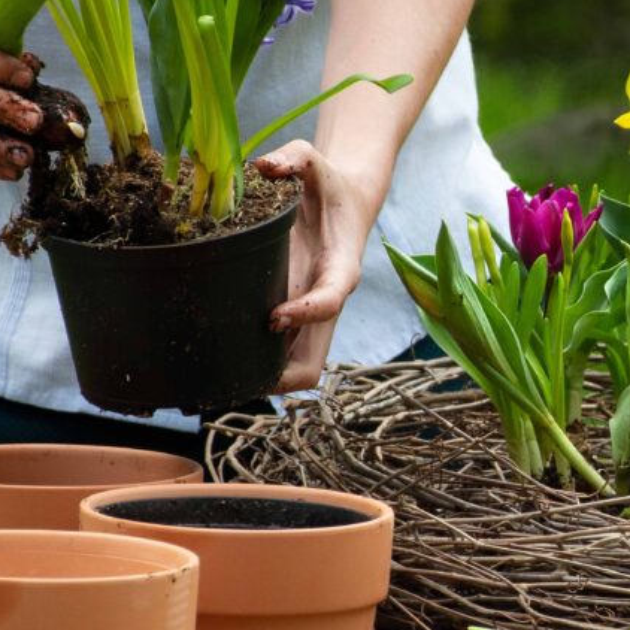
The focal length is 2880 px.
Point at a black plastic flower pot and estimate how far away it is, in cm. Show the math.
Position in the image: (175, 318)
Edge pixels: (67, 330), (284, 297)
Apparent span = sqrt((284 - 67)^2 + (330 - 297)^2) = 219 px
True span: about 11.1 cm
Depth = focal length * true span / apparent span = 2880 * 11.1 / 219 = 146.0 cm
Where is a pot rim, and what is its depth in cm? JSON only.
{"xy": [91, 539], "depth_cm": 128.9}
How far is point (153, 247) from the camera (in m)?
1.423
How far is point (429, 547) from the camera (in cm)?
142.4
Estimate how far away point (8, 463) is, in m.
1.504
